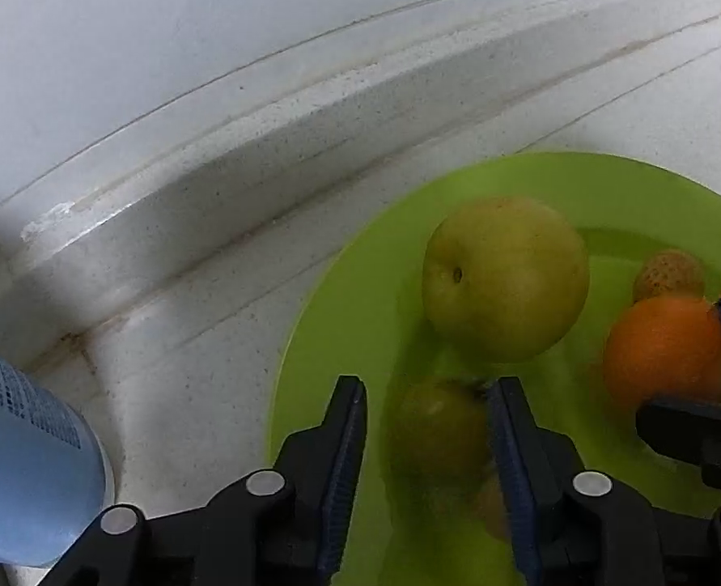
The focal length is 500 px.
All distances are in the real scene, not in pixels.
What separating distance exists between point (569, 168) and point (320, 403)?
130mm

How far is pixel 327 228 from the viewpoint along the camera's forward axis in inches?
7.81

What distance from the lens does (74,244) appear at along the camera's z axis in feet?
0.49

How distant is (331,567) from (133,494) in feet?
0.35

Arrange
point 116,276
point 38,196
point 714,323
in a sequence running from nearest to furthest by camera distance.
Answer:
point 714,323
point 38,196
point 116,276

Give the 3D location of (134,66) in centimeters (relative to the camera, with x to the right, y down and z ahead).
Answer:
(-7.3, -6.8, 13.2)

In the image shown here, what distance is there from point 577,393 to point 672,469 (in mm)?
43

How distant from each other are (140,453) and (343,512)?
0.340ft

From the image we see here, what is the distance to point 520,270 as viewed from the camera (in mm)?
125

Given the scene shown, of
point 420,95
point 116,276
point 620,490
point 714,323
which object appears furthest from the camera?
point 420,95

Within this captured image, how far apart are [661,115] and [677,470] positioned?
0.20 metres

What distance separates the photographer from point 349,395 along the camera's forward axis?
11.1cm

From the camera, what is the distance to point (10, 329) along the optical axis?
0.503ft

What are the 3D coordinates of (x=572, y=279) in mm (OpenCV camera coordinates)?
(60, -3, 131)

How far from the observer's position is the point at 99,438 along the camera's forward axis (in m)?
0.16

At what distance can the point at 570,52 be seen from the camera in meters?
0.23

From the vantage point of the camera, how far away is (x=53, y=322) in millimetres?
166

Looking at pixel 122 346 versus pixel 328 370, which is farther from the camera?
pixel 122 346

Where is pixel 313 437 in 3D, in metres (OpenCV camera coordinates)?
(-0.010, 0.030, 0.100)

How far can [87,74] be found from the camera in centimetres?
12.4

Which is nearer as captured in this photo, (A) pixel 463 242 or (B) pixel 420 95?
(A) pixel 463 242

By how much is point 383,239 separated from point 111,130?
3.95 inches

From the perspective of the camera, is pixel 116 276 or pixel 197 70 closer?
pixel 197 70
